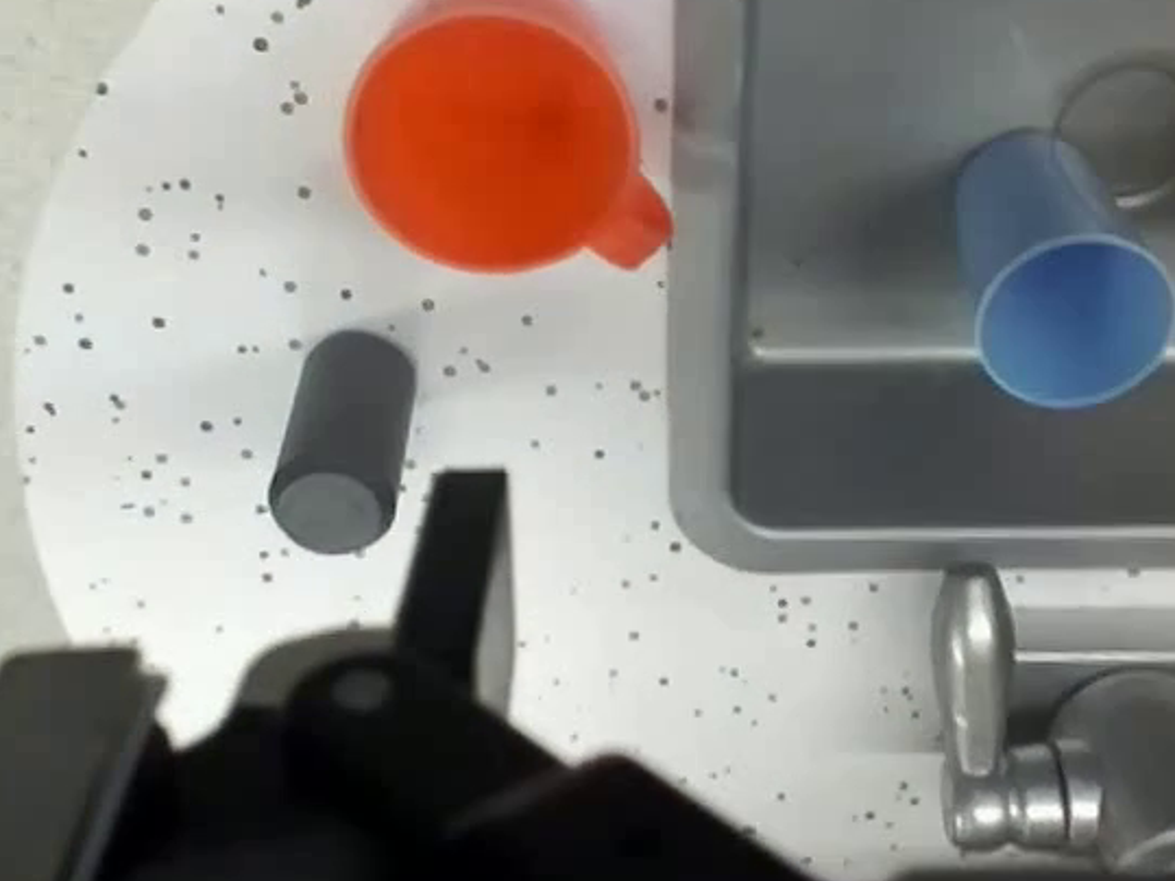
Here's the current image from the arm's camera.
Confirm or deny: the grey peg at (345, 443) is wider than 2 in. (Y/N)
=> N
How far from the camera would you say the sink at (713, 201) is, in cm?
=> Maybe 36.2 cm.
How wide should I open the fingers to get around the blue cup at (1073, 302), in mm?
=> roughly 44 mm
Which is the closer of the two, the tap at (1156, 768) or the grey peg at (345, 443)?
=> the grey peg
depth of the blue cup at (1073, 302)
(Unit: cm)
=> About 38.6 cm.
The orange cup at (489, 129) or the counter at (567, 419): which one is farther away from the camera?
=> The counter is the farther one.
